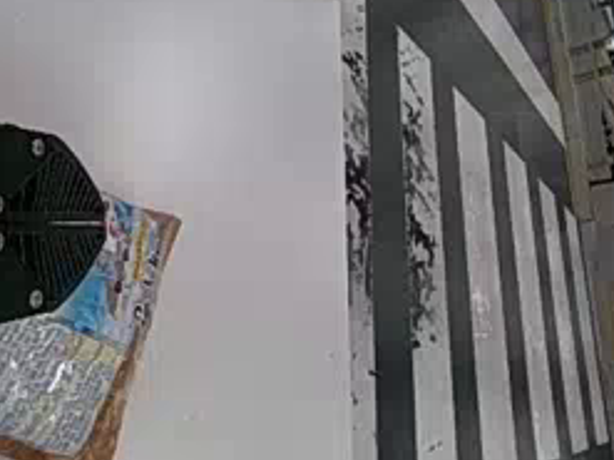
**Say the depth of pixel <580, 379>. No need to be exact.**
479 cm.

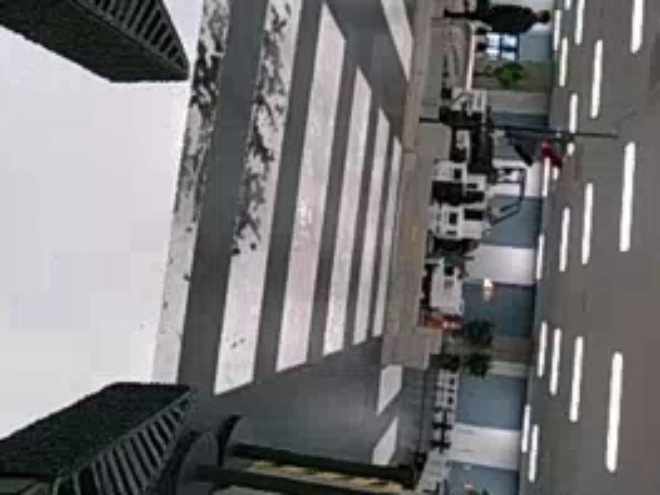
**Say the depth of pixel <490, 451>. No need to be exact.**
1355 cm.

